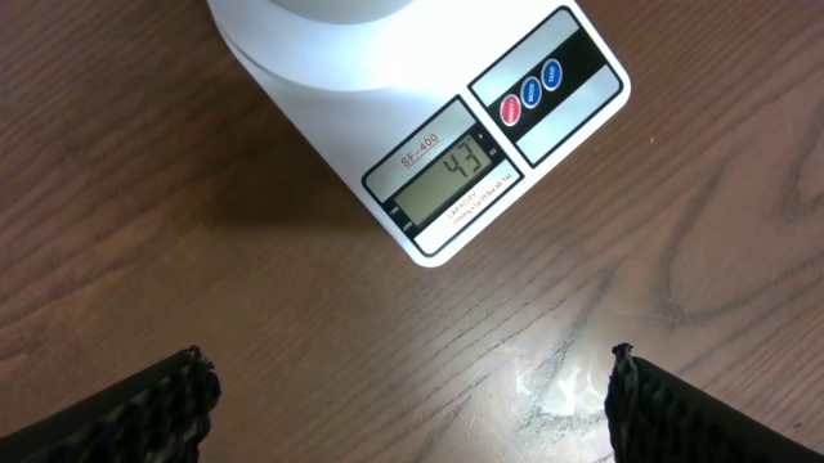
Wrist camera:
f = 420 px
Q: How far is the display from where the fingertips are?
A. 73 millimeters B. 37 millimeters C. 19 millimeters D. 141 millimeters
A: D. 141 millimeters
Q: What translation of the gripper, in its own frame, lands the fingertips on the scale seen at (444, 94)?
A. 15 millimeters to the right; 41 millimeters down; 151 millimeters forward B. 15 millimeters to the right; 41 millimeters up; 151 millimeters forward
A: B. 15 millimeters to the right; 41 millimeters up; 151 millimeters forward
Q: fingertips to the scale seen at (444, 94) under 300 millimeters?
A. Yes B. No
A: A. Yes
